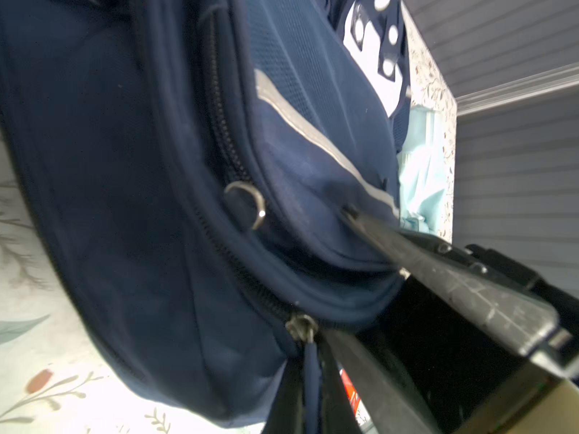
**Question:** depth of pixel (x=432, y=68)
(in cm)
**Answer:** 56.3 cm, roughly.

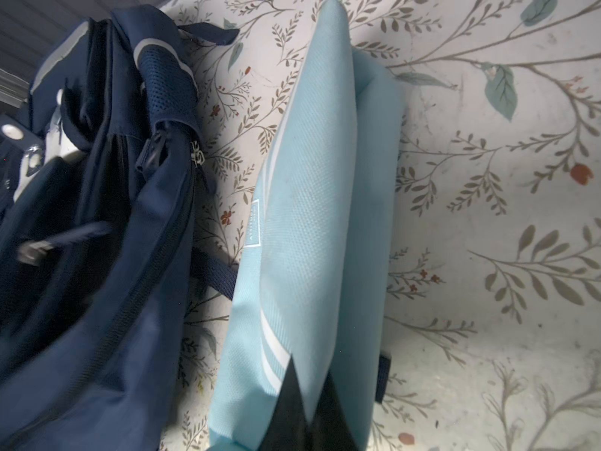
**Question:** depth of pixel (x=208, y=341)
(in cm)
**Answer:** 21.9 cm, roughly.

